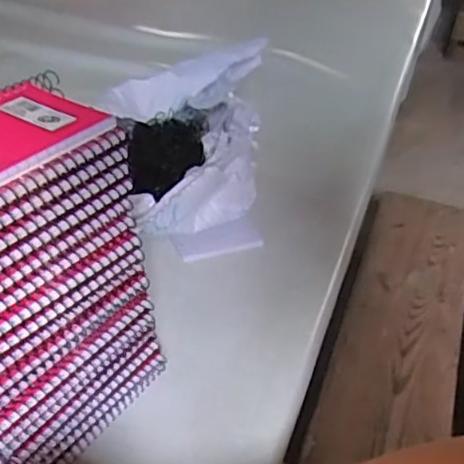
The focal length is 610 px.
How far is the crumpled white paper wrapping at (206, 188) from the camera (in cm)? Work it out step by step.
Opposite edges: (191, 58), (191, 261)
Real size ≈ 19.7 cm
Size in pixels = 261 − 58 = 203 px
Distance = focal length × real size ÷ size in pixels = 610 × 19.7 ÷ 203 = 59.2 cm
